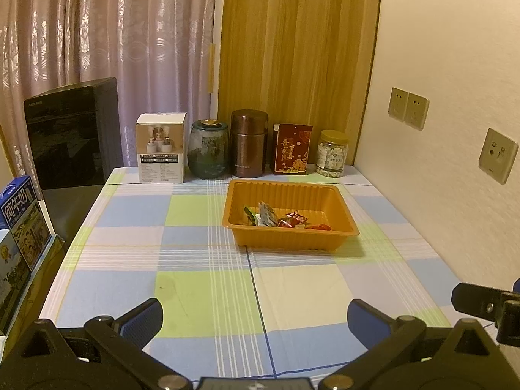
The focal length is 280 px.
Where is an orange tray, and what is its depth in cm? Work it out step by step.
Pixel: (290, 241)
Edge pixels: (223, 212), (354, 221)
Size in pixels = sqrt((354 - 223)^2 + (221 - 212)^2) = 131 px
True size: about 27.2 cm
Distance from the camera = focal length * true size / size in pixels = 280 * 27.2 / 131 = 58.1 cm
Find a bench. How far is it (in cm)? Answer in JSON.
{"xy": [202, 266], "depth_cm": 52.5}
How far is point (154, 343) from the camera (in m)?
0.375
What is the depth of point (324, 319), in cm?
43.8
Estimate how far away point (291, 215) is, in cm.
66.1
